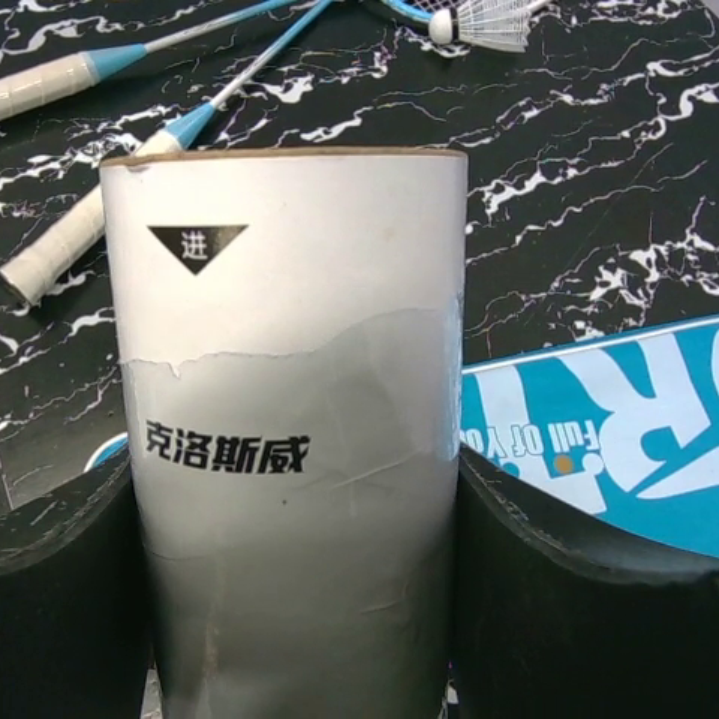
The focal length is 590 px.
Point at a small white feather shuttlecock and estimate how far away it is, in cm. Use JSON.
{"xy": [487, 23], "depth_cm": 49.2}
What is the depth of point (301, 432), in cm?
7.8
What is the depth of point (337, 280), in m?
0.074
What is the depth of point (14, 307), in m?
0.388
